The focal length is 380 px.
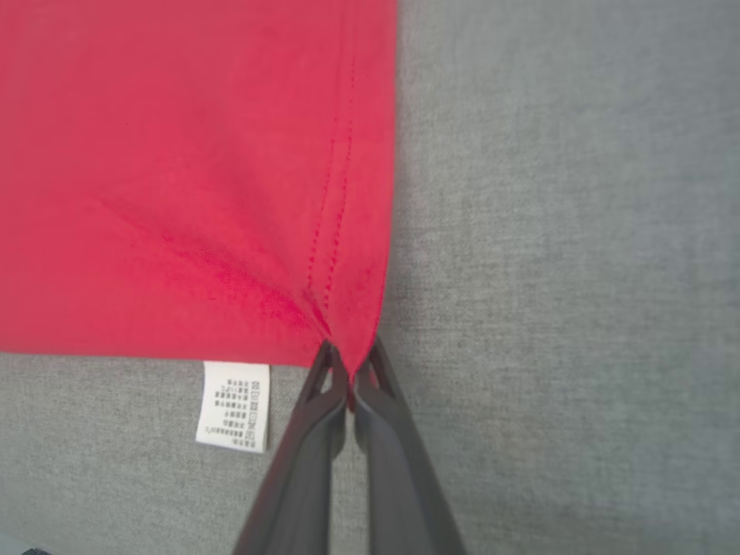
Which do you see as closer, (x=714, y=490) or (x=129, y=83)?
(x=714, y=490)

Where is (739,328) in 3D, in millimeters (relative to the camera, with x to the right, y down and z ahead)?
(75, 10, 79)

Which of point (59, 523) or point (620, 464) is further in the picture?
point (59, 523)

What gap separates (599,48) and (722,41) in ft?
0.084

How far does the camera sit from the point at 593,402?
85mm

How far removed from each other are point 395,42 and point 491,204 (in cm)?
5.8

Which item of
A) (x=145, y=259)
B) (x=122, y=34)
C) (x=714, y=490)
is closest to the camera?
(x=714, y=490)

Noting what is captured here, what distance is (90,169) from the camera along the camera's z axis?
0.150 metres

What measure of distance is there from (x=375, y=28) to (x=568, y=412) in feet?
0.384

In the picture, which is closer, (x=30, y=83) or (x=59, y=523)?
(x=59, y=523)

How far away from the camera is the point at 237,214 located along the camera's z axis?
12.0 centimetres

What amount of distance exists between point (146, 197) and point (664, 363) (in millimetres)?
161

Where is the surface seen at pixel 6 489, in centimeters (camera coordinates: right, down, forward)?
(-17.0, 9.8, 15.5)

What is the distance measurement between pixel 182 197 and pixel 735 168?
0.495ft

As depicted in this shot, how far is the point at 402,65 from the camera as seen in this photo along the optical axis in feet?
0.387

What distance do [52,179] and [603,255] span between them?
20.4 cm

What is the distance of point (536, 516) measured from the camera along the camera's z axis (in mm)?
83

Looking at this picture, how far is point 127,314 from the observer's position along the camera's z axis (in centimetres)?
13.2

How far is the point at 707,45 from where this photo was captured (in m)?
0.093

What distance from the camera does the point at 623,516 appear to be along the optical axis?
78mm

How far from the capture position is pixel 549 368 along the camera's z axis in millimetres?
89

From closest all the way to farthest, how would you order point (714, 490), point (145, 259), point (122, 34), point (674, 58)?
point (714, 490) < point (674, 58) < point (145, 259) < point (122, 34)

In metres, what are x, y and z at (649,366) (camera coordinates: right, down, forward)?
(0.060, 0.019, 0.083)
